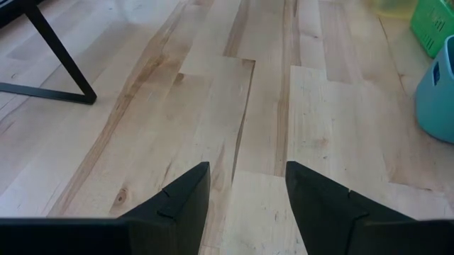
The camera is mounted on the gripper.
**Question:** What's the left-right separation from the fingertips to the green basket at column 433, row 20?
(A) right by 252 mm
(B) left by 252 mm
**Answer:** A

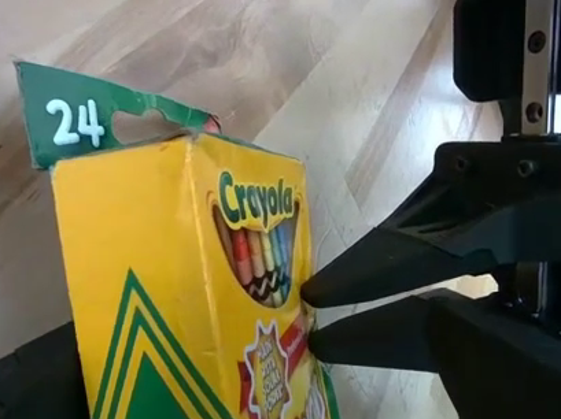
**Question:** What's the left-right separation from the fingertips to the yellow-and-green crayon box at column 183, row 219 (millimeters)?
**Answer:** Left by 19 mm.

